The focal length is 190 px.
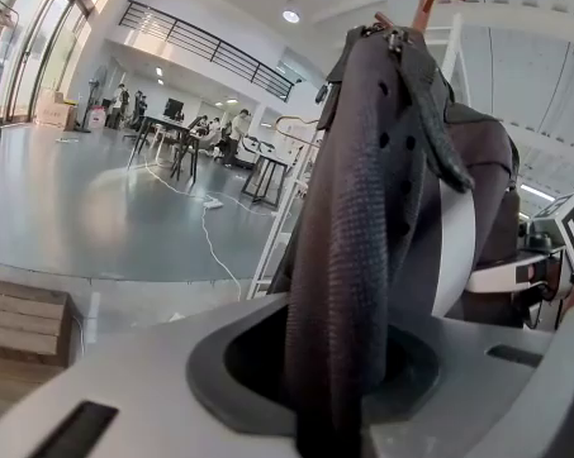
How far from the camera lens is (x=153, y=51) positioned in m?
3.323

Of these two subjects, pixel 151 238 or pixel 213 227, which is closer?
pixel 151 238

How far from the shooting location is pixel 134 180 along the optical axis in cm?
194.1

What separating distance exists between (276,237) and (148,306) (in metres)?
0.858

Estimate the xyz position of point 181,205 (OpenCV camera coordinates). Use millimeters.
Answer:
(-1106, -223, 1879)

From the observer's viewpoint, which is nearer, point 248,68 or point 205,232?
point 205,232

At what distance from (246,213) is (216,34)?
5.874m

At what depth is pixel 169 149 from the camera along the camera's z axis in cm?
328.7

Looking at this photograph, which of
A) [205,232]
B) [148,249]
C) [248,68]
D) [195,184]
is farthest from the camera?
[248,68]

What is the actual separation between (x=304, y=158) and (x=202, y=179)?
8.214 feet

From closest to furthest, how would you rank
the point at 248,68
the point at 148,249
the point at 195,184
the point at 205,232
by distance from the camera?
1. the point at 148,249
2. the point at 205,232
3. the point at 195,184
4. the point at 248,68

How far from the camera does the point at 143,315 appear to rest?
957 millimetres

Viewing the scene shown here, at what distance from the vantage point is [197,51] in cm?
392.9

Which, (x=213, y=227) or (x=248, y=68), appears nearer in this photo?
(x=213, y=227)

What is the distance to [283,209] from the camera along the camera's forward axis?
1.076 m

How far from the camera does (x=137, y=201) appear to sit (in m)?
1.586

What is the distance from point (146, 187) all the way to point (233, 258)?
1.452 meters

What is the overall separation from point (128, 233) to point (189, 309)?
2.274 ft

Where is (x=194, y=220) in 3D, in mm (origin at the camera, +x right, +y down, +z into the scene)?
(-867, -62, 1716)

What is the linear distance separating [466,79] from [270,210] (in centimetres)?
255.2

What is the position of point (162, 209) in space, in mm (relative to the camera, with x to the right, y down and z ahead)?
(-1188, -159, 1667)

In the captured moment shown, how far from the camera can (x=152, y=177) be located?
2.214 metres

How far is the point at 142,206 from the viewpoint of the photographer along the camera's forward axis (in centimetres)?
154.9
